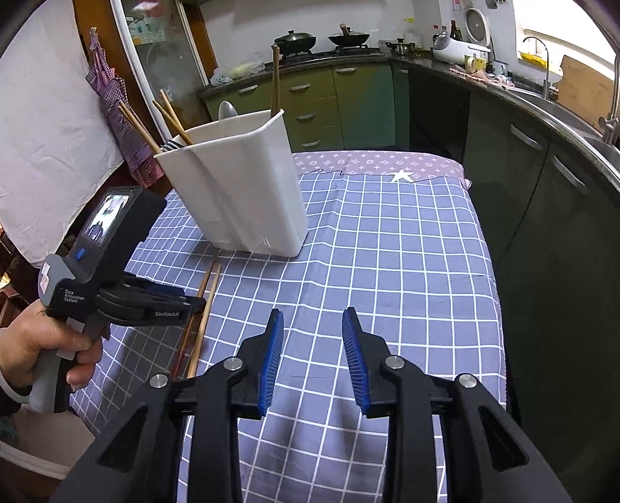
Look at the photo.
distance from camera to pixel 430,310:
21.3 centimeters.
measured distance pixel 452,193 to pixel 311,159:
26.1 centimeters.
pixel 452,193 distance from viewpoint:
31.2 centimeters.
depth of pixel 126,194:
15.5 centimeters.
pixel 351,127 or pixel 311,159 in front:
Pixel 311,159.
